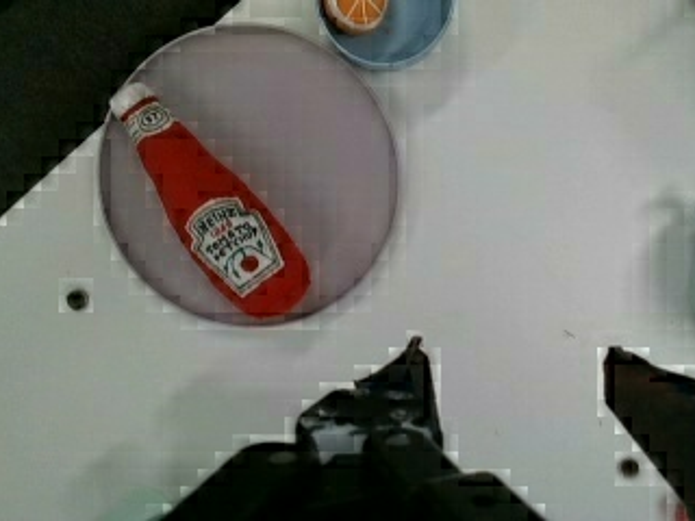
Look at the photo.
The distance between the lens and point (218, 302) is 54.0 centimeters.
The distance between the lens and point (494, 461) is 56.5 centimeters.
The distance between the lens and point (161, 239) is 54.5 centimeters.
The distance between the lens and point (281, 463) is 10.3 centimeters.
